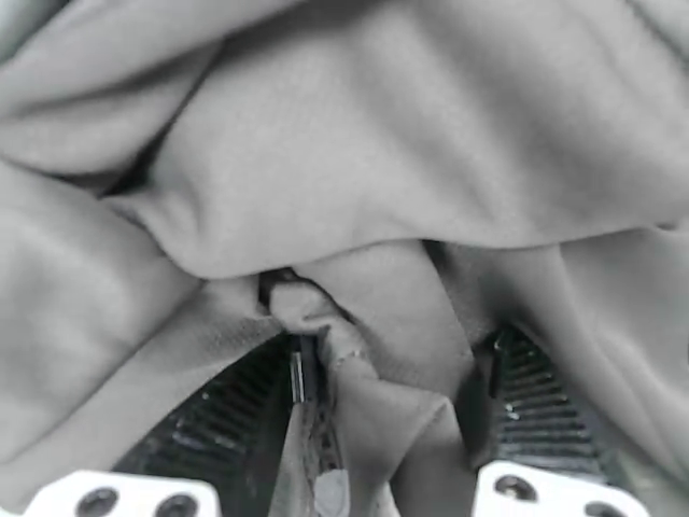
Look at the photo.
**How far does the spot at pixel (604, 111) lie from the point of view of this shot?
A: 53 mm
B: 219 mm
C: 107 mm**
C

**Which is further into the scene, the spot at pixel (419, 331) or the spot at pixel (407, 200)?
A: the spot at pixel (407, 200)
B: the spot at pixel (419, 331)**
B

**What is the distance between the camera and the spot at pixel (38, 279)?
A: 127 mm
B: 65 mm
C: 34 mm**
A

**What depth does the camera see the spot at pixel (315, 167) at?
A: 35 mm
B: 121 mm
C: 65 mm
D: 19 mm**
B

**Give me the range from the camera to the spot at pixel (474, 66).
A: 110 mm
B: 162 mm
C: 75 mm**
A

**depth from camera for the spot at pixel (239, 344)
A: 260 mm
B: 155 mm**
B

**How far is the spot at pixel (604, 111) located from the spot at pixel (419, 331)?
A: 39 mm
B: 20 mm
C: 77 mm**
C

